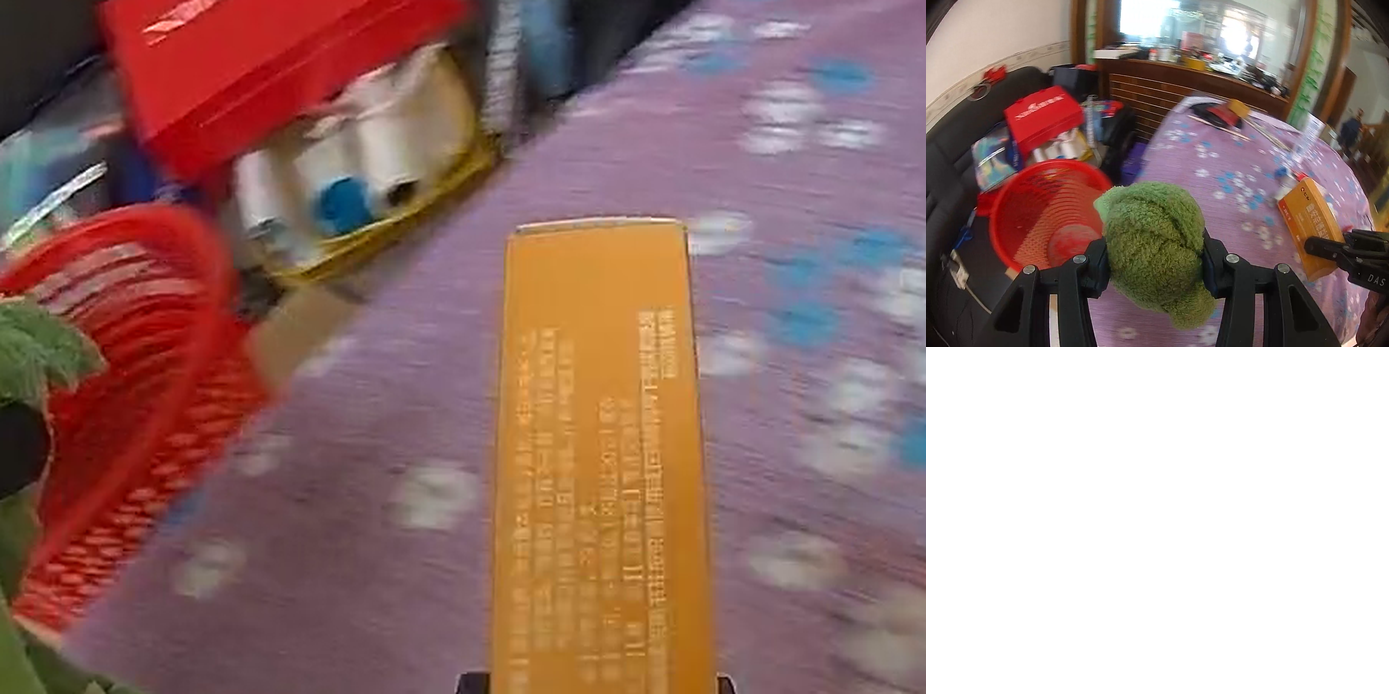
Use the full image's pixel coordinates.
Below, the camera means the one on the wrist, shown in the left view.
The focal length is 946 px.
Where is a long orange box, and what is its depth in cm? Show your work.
Pixel: (603, 565)
Edge pixels: (489, 648), (715, 645)
Size in pixels = √((715 - 489)² + (648 - 645)²) = 226 px
Physical size ≈ 2.4 cm
Distance from the camera = focal length · physical size / size in pixels = 946 · 2.4 / 226 = 10.0 cm
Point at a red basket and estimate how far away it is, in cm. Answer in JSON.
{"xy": [128, 396], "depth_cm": 43.9}
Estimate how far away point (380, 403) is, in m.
0.327
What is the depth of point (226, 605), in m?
0.292
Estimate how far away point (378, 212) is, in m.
0.838
